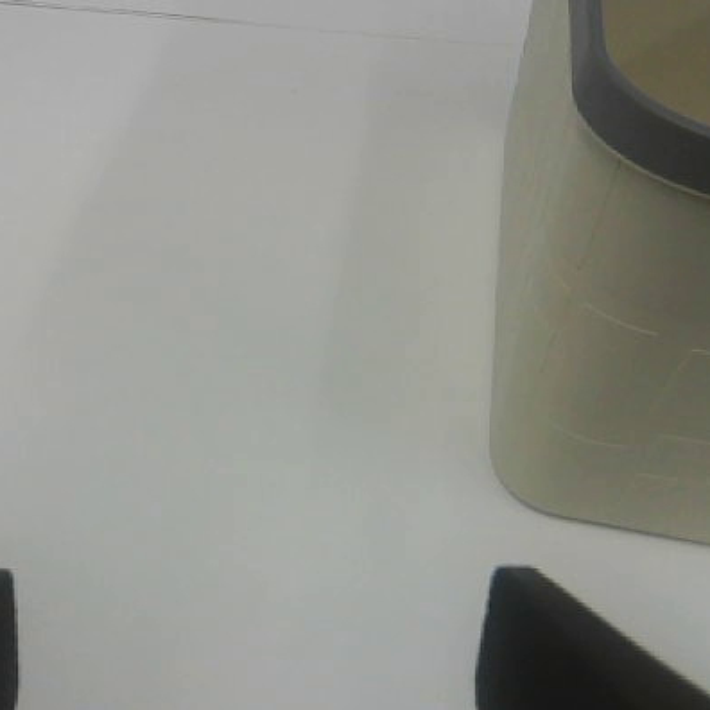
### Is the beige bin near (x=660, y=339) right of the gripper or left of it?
right

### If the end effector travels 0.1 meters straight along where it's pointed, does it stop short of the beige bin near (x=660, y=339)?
yes

